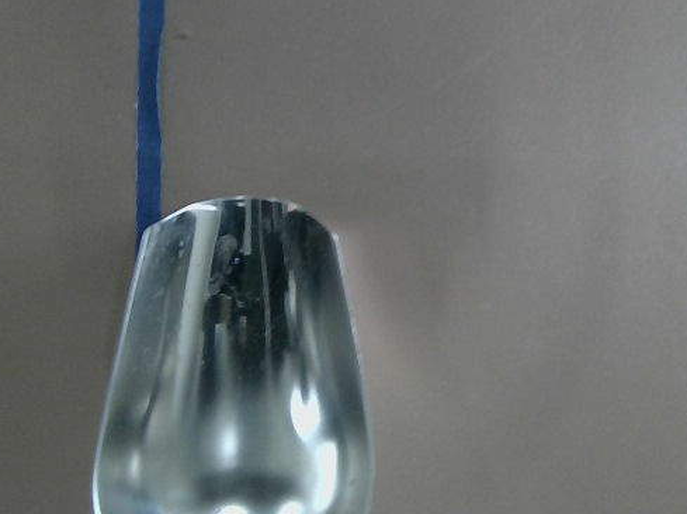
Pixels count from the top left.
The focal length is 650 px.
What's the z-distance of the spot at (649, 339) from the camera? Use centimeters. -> 27.4 centimeters
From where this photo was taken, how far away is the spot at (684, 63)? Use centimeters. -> 26.3 centimeters
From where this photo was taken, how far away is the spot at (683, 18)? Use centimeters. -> 26.1 centimeters
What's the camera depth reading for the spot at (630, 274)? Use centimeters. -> 27.1 centimeters
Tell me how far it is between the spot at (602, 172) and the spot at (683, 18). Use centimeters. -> 6.9 centimeters
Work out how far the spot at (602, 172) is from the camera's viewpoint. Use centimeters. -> 26.6 centimeters
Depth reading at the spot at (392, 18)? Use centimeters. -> 25.6 centimeters
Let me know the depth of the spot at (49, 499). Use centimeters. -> 27.0 centimeters
